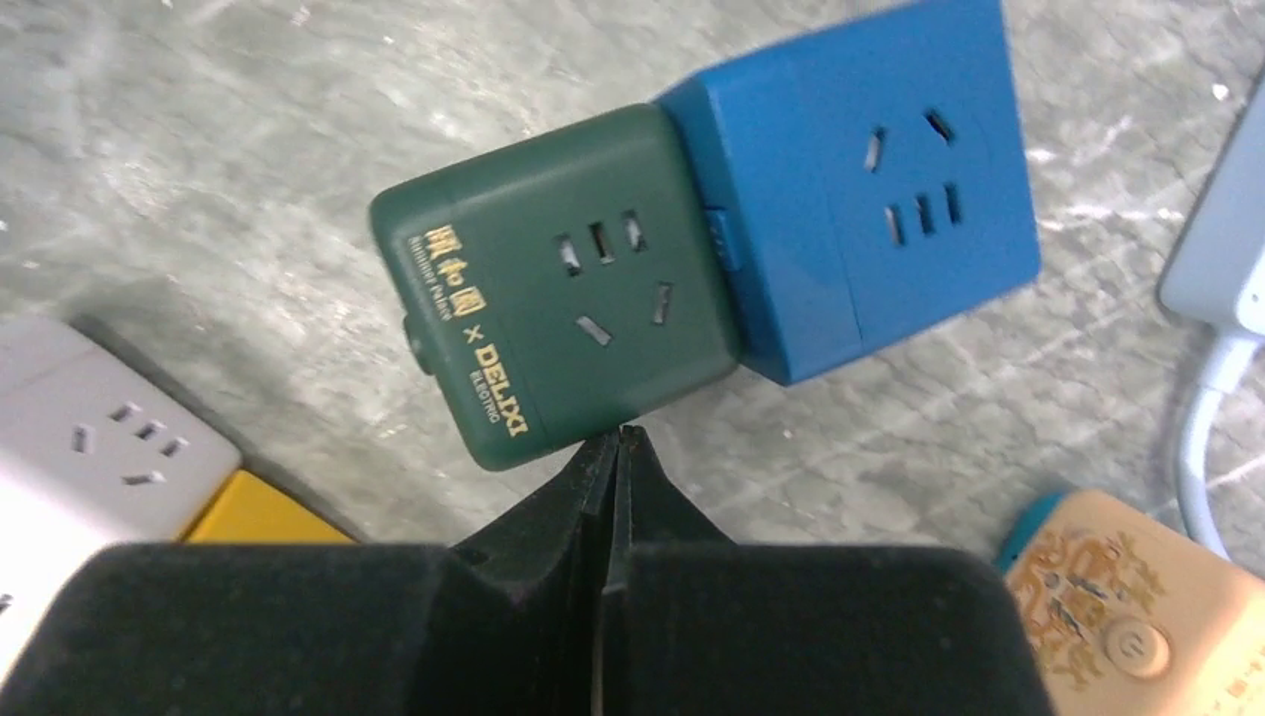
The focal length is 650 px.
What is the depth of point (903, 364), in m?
0.19
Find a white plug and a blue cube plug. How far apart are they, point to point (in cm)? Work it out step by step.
White plug: pixel (117, 466), depth ~ 13.7 cm
Blue cube plug: pixel (849, 127), depth ~ 11.2 cm
Offset across the image ~ 16.1 cm
Depth offset = 13.7 - 11.2 = 2.5 cm
Distance = sqrt(offset across the image**2 + depth offset**2) = sqrt(16.1**2 + 2.5**2) = 16.3 cm
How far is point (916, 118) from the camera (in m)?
0.11
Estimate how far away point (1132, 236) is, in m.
0.19
